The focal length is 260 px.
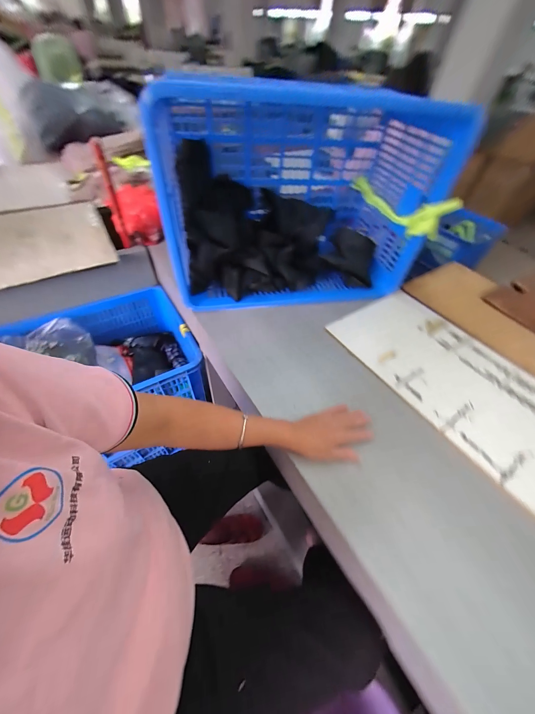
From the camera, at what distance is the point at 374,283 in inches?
29.43

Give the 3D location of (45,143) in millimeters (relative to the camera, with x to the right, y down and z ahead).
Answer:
(-1063, -1023, 1235)

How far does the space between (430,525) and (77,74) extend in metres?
2.888

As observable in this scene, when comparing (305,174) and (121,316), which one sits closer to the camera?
(305,174)

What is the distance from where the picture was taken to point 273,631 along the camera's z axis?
1.262ft

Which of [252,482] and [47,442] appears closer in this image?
[47,442]

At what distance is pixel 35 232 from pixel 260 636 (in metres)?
1.188

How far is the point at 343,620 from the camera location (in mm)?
388

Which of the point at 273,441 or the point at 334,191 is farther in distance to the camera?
the point at 334,191

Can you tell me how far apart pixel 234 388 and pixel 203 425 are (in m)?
0.194

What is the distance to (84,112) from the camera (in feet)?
3.848

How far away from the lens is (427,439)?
47.4 cm

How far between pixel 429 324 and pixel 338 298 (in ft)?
0.814

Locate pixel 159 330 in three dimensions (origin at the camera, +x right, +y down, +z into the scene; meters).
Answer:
(-0.427, -0.105, 1.013)

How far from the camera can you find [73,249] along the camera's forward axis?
0.788 metres

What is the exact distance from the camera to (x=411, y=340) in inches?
25.36

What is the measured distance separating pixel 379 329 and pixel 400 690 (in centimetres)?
93.5

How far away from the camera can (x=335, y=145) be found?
2.355ft

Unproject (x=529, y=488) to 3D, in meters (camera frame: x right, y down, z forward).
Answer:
(0.447, 0.225, 0.440)

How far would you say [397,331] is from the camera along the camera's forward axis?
25.93 inches

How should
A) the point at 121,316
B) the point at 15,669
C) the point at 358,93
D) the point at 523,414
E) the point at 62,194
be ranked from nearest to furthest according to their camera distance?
1. the point at 15,669
2. the point at 523,414
3. the point at 358,93
4. the point at 121,316
5. the point at 62,194

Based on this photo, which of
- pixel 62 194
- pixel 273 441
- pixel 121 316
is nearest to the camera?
pixel 273 441

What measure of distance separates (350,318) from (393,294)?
175 mm
